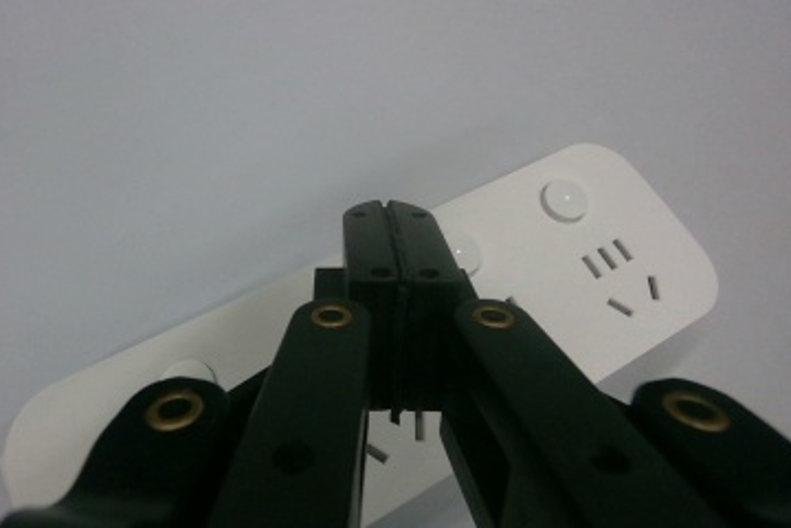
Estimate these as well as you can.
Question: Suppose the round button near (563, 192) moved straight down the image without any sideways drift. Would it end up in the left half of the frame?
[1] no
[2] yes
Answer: 1

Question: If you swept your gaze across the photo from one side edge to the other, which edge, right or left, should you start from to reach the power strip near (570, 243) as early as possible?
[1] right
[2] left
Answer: 1

